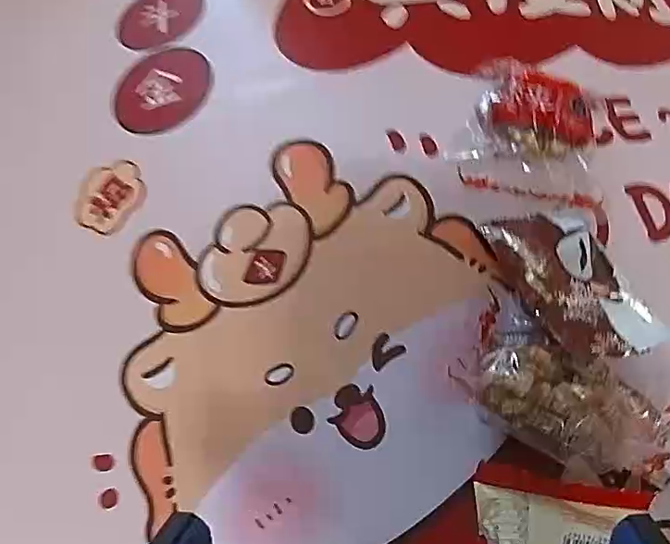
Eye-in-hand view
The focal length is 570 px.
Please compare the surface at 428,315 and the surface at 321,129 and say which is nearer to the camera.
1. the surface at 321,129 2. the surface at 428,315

2

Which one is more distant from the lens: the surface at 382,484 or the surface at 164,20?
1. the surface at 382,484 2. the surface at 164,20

2

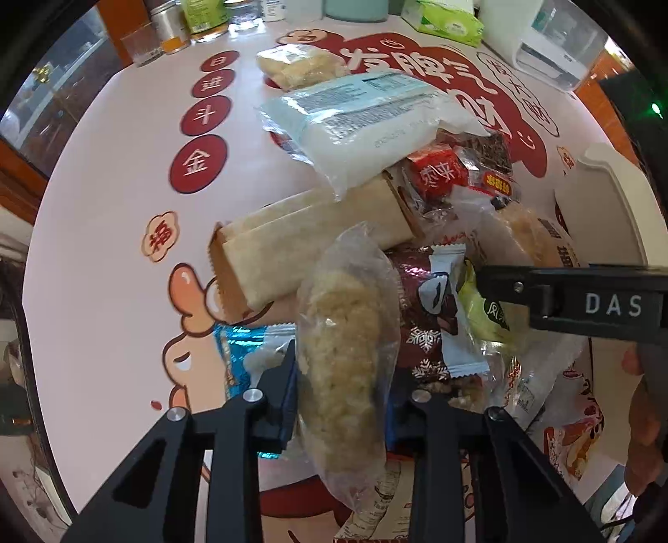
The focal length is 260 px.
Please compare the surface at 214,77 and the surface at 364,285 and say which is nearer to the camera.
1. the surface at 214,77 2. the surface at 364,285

2

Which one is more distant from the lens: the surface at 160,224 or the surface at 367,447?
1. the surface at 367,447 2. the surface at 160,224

2

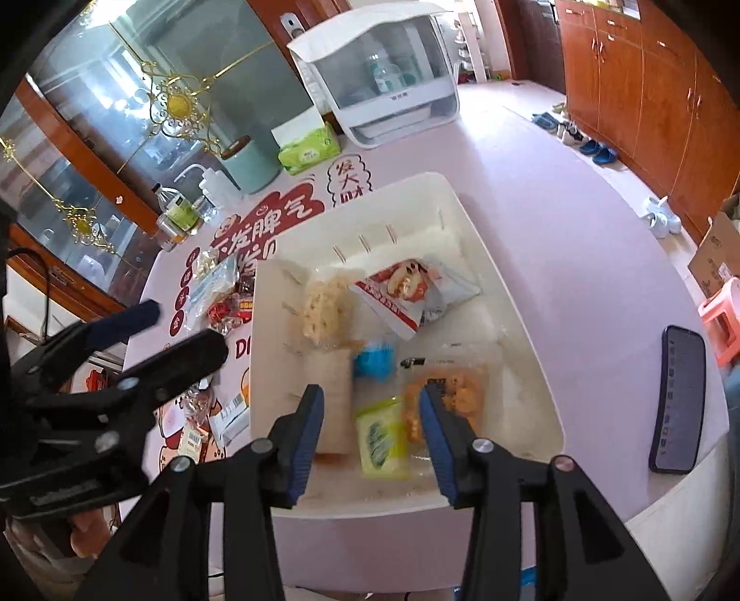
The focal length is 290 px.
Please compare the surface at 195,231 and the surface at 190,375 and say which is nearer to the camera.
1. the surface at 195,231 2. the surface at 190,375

2

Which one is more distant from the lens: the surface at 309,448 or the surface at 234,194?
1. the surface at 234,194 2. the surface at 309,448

1

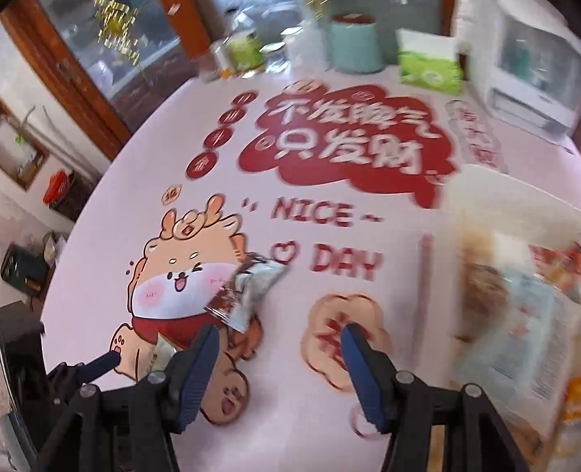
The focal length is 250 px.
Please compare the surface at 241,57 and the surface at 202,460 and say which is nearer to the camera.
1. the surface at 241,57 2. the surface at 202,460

2

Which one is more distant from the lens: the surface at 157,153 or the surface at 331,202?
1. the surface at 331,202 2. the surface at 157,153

2

